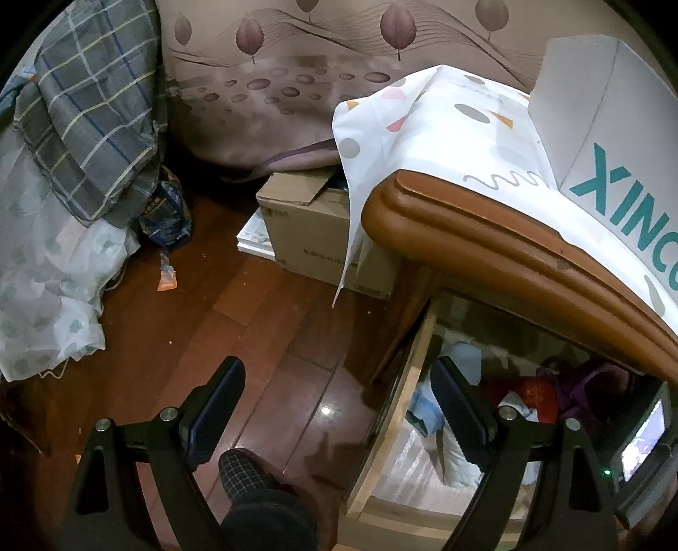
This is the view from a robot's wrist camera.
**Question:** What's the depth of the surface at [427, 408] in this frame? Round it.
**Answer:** 21 centimeters

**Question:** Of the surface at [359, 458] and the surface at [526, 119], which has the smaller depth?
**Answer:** The surface at [526, 119]

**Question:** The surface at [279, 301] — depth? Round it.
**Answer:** 62 centimeters

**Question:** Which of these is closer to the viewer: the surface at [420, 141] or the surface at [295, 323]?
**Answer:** The surface at [420, 141]

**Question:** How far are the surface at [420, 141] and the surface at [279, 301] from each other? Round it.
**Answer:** 54 centimeters

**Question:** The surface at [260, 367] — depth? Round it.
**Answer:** 53 centimeters

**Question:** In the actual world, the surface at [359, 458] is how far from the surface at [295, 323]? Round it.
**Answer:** 33 centimeters

